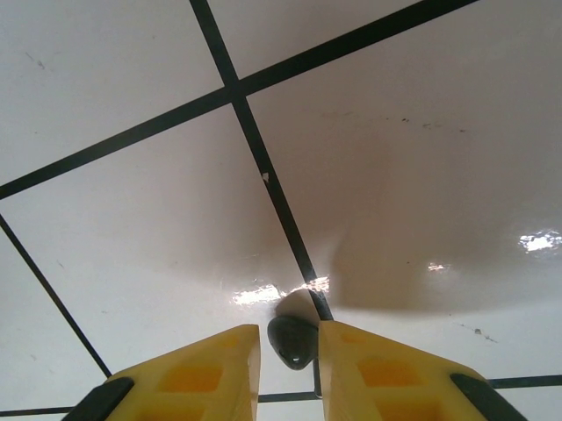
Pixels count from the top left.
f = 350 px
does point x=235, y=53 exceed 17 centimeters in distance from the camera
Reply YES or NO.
NO.

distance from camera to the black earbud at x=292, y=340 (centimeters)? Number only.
10.2

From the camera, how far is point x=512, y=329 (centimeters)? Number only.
9.1

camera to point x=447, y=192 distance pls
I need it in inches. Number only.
3.2

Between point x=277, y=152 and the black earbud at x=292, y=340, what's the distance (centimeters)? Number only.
5.5

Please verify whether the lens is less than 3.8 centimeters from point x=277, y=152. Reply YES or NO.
NO.

